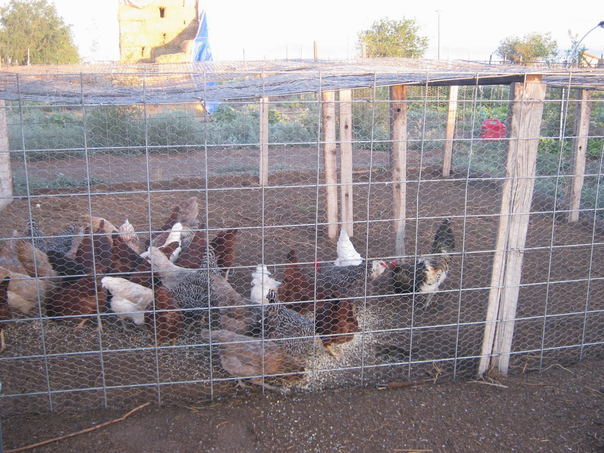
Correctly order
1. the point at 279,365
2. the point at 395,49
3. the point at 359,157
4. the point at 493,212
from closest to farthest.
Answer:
the point at 279,365 → the point at 493,212 → the point at 359,157 → the point at 395,49

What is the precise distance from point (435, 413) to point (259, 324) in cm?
138

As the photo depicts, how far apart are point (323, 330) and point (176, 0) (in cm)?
1640

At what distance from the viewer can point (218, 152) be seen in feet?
32.7

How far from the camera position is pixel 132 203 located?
685 cm

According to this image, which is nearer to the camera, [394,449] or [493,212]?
[394,449]

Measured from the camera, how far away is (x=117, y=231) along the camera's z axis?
191 inches

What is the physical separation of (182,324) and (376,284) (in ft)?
6.48

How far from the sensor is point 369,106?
25.6 ft

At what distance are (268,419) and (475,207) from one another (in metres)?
5.31

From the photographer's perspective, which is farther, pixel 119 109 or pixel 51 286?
pixel 119 109

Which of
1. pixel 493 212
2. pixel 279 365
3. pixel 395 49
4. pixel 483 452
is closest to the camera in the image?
pixel 483 452

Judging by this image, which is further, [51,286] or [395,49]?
[395,49]

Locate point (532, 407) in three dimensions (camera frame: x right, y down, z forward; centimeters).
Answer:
(146, 114, 282)

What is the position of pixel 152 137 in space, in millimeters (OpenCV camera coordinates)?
(-3102, -1842, 9234)

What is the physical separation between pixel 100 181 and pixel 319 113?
6.86 meters

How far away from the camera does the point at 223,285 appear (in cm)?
368

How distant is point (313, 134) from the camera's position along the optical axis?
976 centimetres

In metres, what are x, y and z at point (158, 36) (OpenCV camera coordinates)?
(-5.29, -7.03, 16.45)

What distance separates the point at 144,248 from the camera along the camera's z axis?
490 centimetres

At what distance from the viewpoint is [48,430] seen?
2.57 metres

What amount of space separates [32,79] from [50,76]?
193 mm

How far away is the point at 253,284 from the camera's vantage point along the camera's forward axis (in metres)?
4.04
